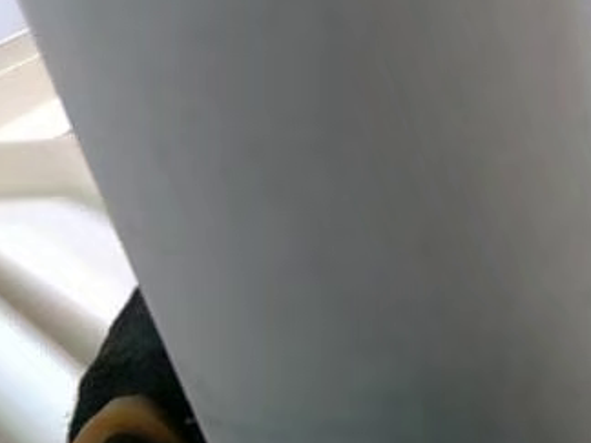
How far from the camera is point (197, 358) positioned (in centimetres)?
6.2

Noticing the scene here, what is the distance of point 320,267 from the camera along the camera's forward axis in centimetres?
5.6

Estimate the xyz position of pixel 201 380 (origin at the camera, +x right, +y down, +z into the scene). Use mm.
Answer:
(-8, 13, 63)

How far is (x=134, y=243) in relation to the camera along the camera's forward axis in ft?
0.20

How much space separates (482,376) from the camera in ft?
0.20

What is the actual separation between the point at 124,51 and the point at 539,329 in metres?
0.04

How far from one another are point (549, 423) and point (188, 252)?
33 millimetres

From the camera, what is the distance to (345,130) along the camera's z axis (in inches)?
2.01

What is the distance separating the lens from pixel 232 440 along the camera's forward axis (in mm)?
65

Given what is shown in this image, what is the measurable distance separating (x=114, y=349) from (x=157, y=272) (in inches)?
0.59

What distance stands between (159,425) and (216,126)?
29 mm

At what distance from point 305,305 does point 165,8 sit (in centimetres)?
2.4

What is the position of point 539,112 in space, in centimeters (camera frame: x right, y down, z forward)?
(1.9, -0.8, 5.5)

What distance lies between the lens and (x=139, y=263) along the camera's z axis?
2.45 inches

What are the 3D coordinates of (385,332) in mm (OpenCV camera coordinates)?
(7, 8, 58)

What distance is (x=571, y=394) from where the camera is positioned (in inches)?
2.45

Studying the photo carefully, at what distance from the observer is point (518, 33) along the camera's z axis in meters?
0.05
